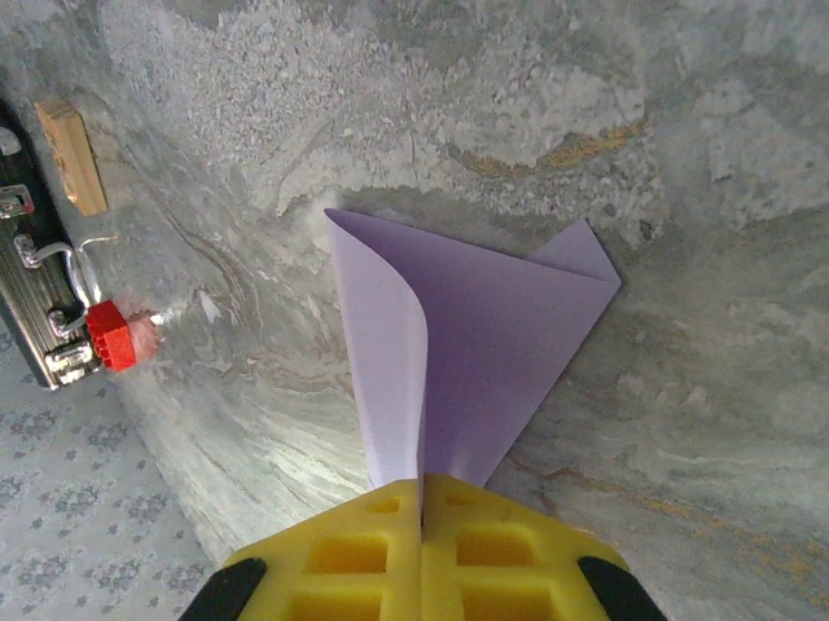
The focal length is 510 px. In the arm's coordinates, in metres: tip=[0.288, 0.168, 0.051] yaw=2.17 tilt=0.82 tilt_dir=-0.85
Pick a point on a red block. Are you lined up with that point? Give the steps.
Red block: pixel (108, 326)
Where the gripper would land if it went straight down: (534, 410)
Error right in the picture ≈ -0.394 m
Error up in the picture ≈ -0.141 m (as if seen from straight overhead; perspective puts the point's pixel above the landing spot)
Picture right, in the arm's axes = (cos(yaw), sin(yaw)) = (cos(2.17), sin(2.17)) = (-0.564, 0.826)
Picture up, in the arm's axes = (-sin(yaw), cos(yaw)) = (-0.826, -0.564)
Move = error right × picture right + error up × picture up = -0.394 × (-0.564, 0.826) + (-0.141) × (-0.826, -0.564) = (0.339, -0.246) m
Goal = tip + move = (0.288, 0.168) + (0.339, -0.246) = (0.627, -0.078) m
Length of the move = √(0.339² + (-0.246)²) = 0.419 m
Lined up (within 0.02 m)? 0.419 ≥ 0.02, so no
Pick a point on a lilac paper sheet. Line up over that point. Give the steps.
Lilac paper sheet: pixel (464, 333)
Where the gripper would land if it went straight down: (534, 410)
Error right in the picture ≈ -0.018 m
Error up in the picture ≈ 0.014 m
Picture right, in the arm's axes = (cos(yaw), sin(yaw)) = (cos(2.17), sin(2.17)) = (-0.564, 0.826)
Picture up, in the arm's axes = (-sin(yaw), cos(yaw)) = (-0.826, -0.564)
Move = error right × picture right + error up × picture up = -0.018 × (-0.564, 0.826) + 0.014 × (-0.826, -0.564) = (-0.001, -0.023) m
Goal = tip + move = (0.288, 0.168) + (-0.001, -0.023) = (0.287, 0.145) m
Length of the move = √((-0.001)² + (-0.023)²) = 0.023 m
Lined up to begin with (within 0.02 m)? 0.023 ≥ 0.02, so no
